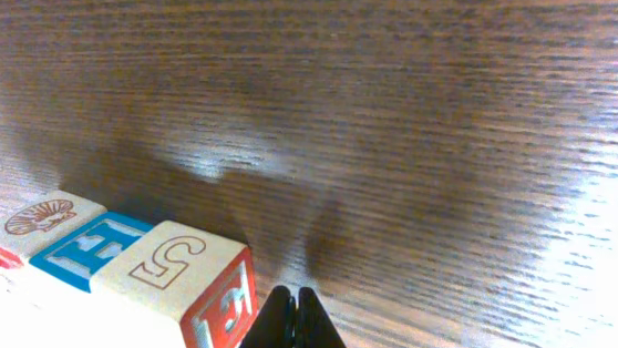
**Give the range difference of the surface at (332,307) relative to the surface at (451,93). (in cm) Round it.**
4 centimetres

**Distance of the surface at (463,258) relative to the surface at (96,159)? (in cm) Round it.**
11 centimetres

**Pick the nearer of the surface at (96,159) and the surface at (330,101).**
The surface at (330,101)

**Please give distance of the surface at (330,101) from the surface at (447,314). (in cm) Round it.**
6 centimetres

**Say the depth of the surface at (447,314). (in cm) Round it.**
8 centimetres

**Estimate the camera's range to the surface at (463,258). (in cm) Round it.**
8 centimetres

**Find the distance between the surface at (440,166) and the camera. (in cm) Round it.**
7 centimetres

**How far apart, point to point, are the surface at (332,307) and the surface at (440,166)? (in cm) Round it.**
5 centimetres

